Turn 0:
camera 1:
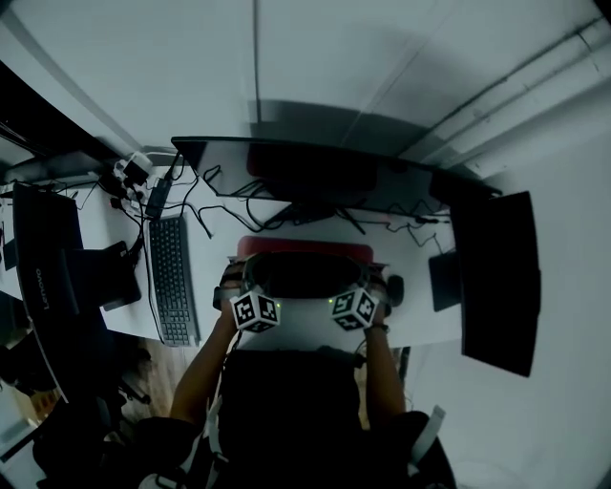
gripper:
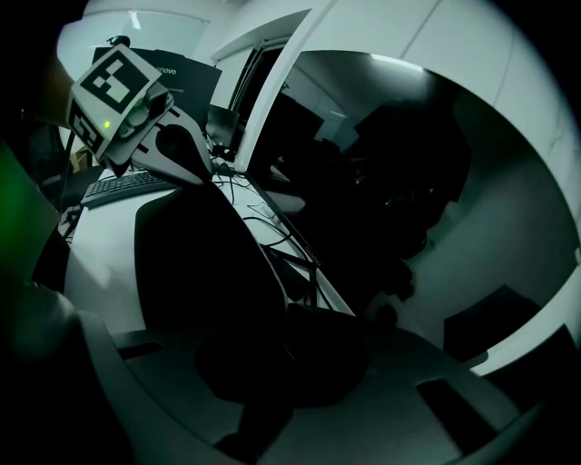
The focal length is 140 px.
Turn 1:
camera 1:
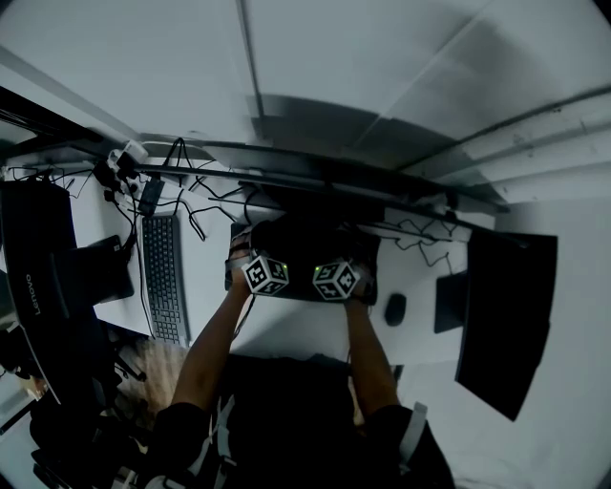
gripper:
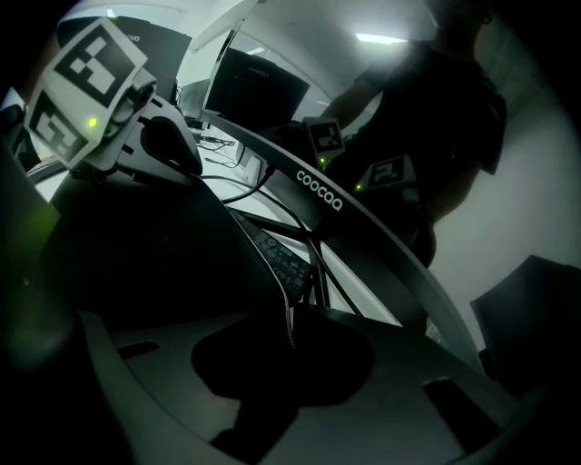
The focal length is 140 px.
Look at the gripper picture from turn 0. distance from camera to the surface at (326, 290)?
33.9 cm
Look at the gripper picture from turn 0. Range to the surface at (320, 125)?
19.4 cm
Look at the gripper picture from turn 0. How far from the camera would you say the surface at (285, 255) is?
34.6 cm
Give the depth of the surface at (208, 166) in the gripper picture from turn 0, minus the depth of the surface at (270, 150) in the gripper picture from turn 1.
4.5 cm
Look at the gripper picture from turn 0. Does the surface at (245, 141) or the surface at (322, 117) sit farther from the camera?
The surface at (245, 141)
